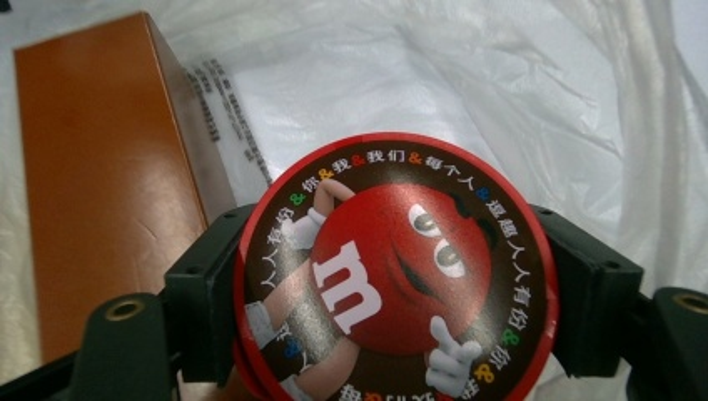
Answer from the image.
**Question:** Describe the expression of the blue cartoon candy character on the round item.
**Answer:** The cartoon candy character is actually red, not blue, and it has a sly smirk with half-lidded eyes.

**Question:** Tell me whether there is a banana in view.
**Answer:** No, there isn't.

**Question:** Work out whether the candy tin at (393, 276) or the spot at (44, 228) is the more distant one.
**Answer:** spot at (44, 228)

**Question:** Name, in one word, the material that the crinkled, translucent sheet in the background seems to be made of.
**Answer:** Plastic

